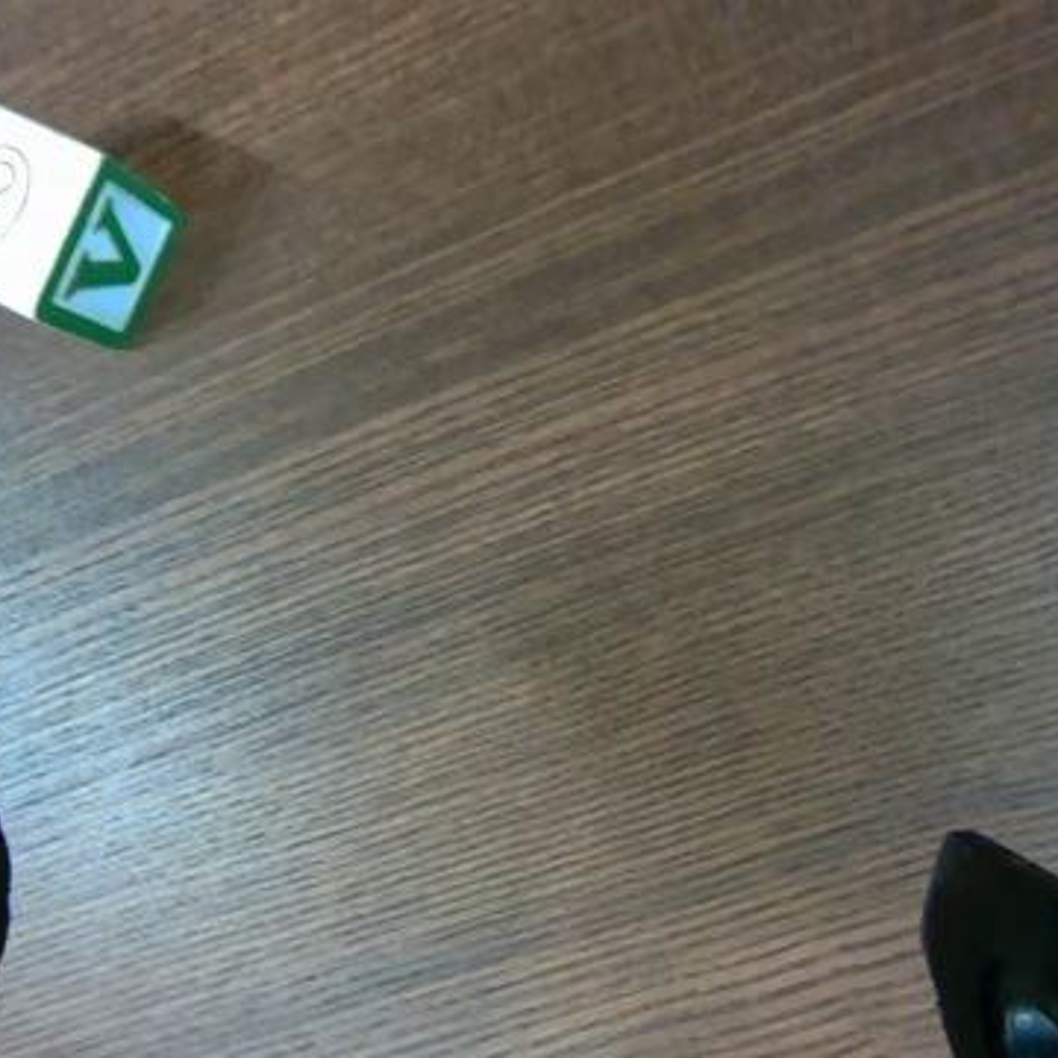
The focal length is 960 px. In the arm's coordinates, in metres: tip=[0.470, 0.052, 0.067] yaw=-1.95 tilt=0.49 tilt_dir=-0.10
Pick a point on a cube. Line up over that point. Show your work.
Cube: at (36, 221)
Going straight down, the gripper lands at: (529, 741)
Offset right in the picture: about -0.077 m
Offset up in the picture: about 0.086 m
Picture right, in the arm's axes = (cos(yaw), sin(yaw)) = (cos(-1.95), sin(-1.95)) = (-0.370, -0.929)
Picture up, in the arm's axes = (-sin(yaw), cos(yaw)) = (0.929, -0.370)
Move = offset right * picture right + offset up * picture up = -0.077 * (-0.370, -0.929) + 0.086 * (0.929, -0.370) = (0.108, 0.040) m
Target = tip + move = (0.470, 0.052) + (0.108, 0.040) = (0.578, 0.092) m
Distance to move = sqrt(0.108^2 + 0.040^2) = 0.115 m
Lined up to begin with (within 0.02 m)? 0.115 >= 0.02, so no
